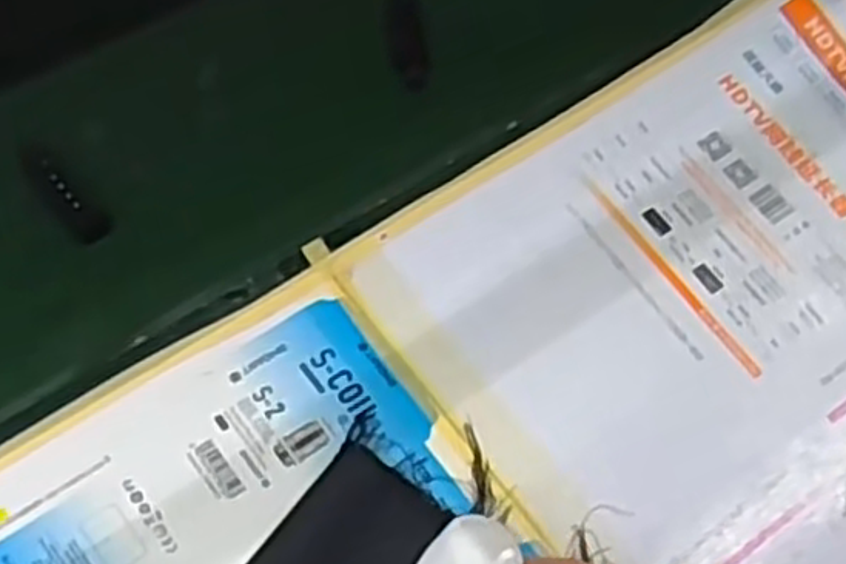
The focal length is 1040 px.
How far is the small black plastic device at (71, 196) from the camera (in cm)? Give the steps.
Edges: (22, 150), (105, 237)
Actual span ≈ 5.4 cm
Span in pixels = sqrt((105 - 22)^2 + (237 - 150)^2) = 120 px
Distance = focal length * actual span / span in pixels = 1040 * 5.4 / 120 = 46.8 cm
